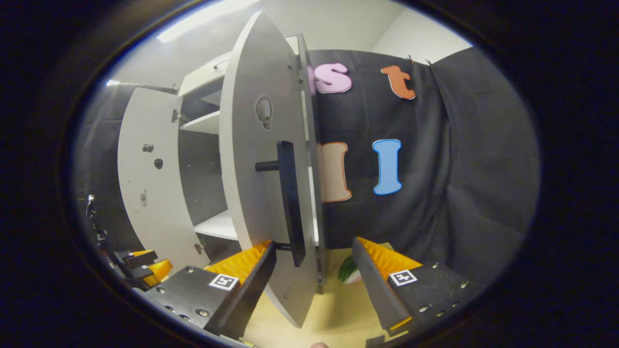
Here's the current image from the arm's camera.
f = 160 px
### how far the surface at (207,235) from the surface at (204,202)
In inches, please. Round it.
7 inches.

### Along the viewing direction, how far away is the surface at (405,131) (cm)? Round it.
62 centimetres.

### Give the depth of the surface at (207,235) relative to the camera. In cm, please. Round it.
54 centimetres.

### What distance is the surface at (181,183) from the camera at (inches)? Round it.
17 inches.

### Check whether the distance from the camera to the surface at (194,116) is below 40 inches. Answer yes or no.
Yes.

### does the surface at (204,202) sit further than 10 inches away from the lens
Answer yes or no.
Yes.

